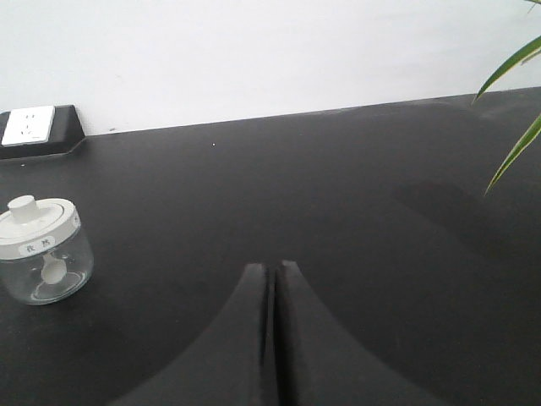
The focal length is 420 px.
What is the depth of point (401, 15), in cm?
78.1
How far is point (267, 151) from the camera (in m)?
0.692
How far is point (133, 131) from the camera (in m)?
0.863
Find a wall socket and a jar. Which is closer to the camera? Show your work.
Wall socket: at (29, 124), depth ≈ 80.3 cm
Jar: at (46, 253), depth ≈ 37.4 cm
Comparison: 37.4 < 80.3
Closer: jar
